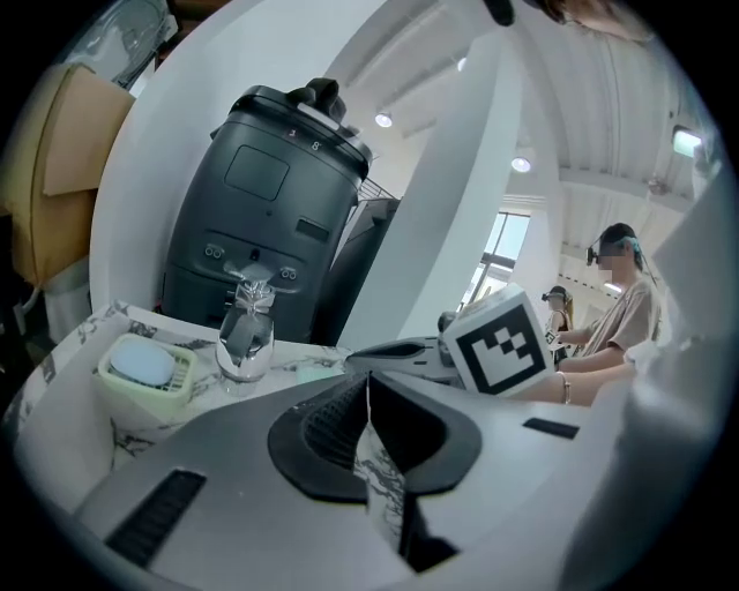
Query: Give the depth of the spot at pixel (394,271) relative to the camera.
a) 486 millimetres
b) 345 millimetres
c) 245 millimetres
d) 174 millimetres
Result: a)
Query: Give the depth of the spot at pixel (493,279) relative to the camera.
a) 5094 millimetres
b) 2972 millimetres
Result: a)
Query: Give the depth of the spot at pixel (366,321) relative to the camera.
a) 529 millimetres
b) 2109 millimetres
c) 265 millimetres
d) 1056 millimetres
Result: a)
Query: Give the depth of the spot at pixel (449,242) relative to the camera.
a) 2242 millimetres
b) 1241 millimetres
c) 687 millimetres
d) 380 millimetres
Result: d)
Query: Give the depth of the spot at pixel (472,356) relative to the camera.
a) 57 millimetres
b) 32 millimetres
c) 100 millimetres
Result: c)
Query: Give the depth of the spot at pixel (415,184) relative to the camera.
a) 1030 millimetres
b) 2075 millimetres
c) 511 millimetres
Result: c)
